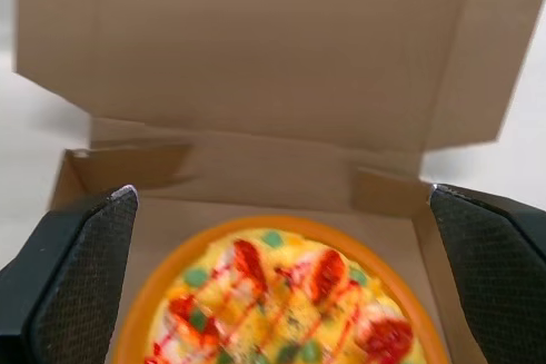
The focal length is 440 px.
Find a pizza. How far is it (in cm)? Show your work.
Position in the image: (271, 328)
Opposite edges: (151, 325), (412, 325)
Size in the image = 412 − 151 = 261 px
True size ≈ 13.0 cm
Distance from the camera = focal length × true size ÷ size in the image = 440 × 13.0 ÷ 261 = 21.9 cm
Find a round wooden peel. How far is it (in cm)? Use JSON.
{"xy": [129, 355], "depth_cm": 20.4}
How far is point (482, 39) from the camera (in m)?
0.23
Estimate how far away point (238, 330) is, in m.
0.21
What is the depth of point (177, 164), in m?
0.26
